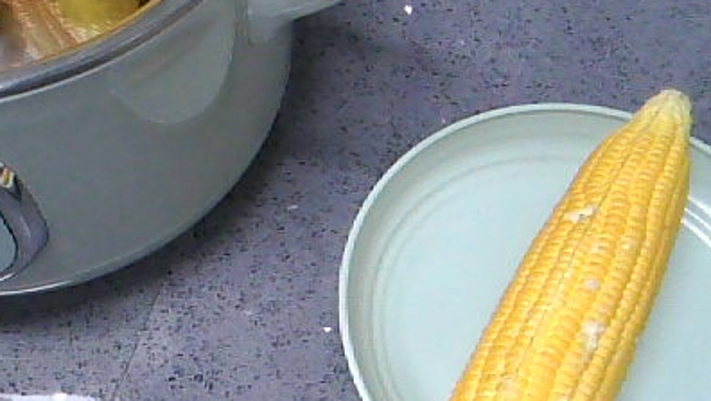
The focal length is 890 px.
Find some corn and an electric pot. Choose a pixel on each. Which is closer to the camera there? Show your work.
Corn: pixel (534, 396), depth ~ 31.1 cm
Electric pot: pixel (27, 177), depth ~ 28.2 cm
Comparison: 28.2 < 31.1
Closer to the camera: electric pot
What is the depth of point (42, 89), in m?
0.258
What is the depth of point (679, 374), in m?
0.361
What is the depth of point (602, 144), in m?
0.368
